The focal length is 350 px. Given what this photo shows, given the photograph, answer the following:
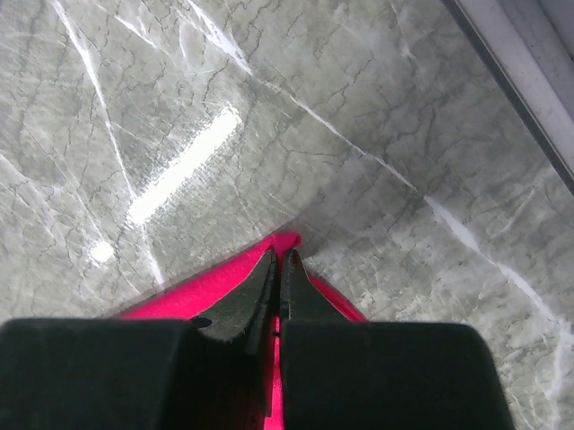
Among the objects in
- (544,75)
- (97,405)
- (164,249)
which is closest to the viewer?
(97,405)

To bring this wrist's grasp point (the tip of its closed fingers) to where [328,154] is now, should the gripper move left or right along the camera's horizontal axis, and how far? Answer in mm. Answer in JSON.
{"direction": "right", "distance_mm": 18}

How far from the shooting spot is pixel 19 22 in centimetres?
12.5

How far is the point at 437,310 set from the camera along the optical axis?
0.515ft

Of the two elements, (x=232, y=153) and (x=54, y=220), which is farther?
(x=54, y=220)

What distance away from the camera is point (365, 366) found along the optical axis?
0.031 meters

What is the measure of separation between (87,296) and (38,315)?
0.039 metres

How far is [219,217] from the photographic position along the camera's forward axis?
15.0 centimetres

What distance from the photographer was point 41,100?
13.7 centimetres

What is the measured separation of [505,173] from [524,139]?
0.013 meters

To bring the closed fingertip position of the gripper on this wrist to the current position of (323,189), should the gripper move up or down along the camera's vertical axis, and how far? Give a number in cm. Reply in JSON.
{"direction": "up", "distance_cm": 2.8}

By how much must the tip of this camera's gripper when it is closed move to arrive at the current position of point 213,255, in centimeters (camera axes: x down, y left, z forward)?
(0.1, 3.1, 1.0)

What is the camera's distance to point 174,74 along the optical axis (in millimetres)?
126

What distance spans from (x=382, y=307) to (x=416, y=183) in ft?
0.202

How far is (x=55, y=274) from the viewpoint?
179 mm

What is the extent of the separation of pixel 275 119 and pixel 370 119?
0.034 m

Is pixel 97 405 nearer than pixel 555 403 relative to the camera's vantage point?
Yes

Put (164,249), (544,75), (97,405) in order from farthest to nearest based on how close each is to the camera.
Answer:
(164,249) > (544,75) > (97,405)

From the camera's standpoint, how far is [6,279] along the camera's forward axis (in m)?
0.185

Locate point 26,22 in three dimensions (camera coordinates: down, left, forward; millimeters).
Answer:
(-68, 95, 124)

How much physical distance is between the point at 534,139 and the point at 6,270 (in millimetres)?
247

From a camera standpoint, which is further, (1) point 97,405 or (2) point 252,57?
(2) point 252,57

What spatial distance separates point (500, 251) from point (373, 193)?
57 mm

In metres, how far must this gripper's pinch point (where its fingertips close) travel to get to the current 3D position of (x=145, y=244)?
0.065

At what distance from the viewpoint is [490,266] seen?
5.66 inches

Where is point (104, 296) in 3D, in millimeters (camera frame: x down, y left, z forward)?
(43, 98, 181)

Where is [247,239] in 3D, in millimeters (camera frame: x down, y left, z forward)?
(11, 20, 153)
